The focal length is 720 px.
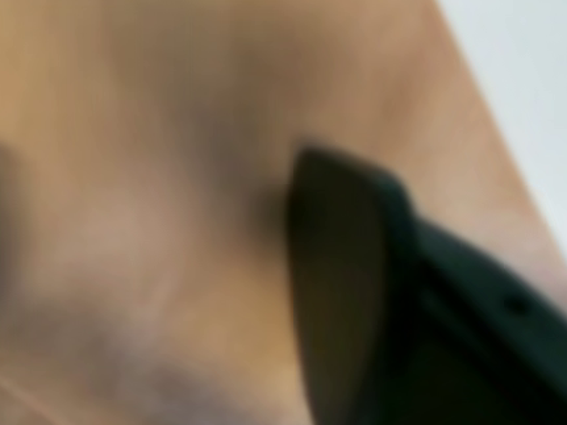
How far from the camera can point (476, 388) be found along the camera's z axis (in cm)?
7.6

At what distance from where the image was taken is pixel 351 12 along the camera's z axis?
0.13 metres

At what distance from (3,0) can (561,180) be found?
0.10 m

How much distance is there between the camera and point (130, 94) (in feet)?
0.41

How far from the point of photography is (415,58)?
0.428 feet

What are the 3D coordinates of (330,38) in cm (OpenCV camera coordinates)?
(0.7, -3.0, 12.9)

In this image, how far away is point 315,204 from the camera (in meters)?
0.10

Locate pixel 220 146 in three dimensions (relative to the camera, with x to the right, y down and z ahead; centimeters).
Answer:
(-1.1, -1.1, 12.6)

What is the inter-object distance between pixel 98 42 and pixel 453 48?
0.06 m

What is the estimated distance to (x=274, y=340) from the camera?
0.12m

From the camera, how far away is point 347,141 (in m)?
0.13

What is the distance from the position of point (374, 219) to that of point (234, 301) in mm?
43

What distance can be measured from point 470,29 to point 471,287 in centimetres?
6.5

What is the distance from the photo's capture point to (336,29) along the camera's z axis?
5.11 inches

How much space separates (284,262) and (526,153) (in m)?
0.04

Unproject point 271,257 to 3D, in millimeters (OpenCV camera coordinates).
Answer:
(-3, 8, 124)

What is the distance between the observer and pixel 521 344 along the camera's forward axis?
74mm
